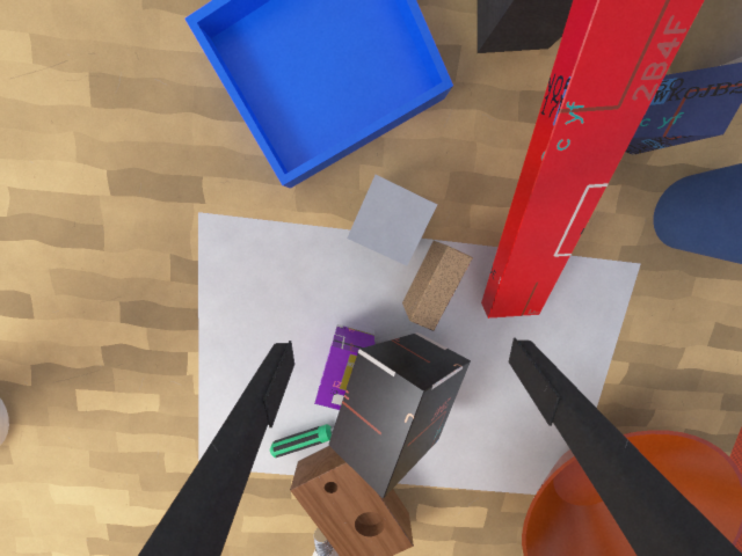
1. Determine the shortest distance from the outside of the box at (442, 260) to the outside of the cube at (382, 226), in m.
0.018
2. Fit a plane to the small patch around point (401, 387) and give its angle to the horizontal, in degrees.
39
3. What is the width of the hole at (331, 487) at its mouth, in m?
0.011
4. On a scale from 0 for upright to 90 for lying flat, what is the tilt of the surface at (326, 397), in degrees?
90
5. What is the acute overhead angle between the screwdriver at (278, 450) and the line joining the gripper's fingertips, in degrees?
19
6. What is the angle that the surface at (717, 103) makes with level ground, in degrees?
62
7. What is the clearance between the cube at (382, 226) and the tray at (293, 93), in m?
0.026
